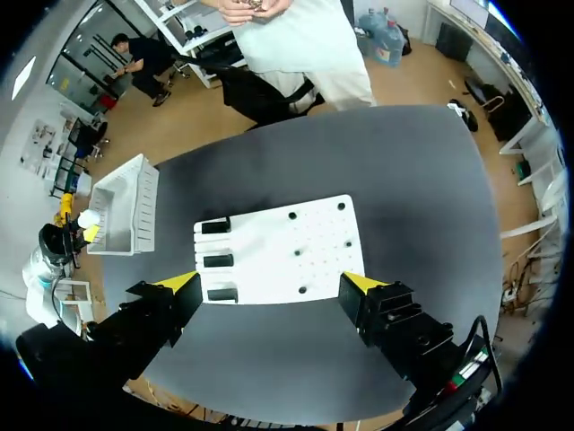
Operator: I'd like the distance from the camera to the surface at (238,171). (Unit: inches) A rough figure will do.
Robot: approximately 14 inches
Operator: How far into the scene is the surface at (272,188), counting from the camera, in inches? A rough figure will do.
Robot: approximately 13 inches
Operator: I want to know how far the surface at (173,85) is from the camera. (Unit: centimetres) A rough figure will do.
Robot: approximately 189 centimetres
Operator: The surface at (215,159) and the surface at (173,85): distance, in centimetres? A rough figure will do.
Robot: approximately 251 centimetres
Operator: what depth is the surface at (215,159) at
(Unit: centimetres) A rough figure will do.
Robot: approximately 39 centimetres
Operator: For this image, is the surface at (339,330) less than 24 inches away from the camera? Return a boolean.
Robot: true
